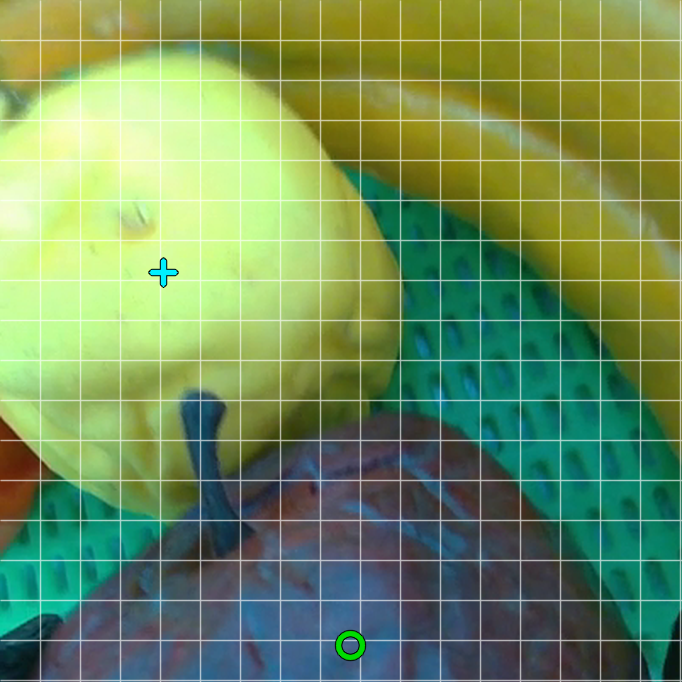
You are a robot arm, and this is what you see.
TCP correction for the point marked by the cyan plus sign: 26mm to the left / 52mm up
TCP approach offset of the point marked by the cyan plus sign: 10mm
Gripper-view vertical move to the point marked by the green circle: up
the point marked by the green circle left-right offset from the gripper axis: 2mm to the left
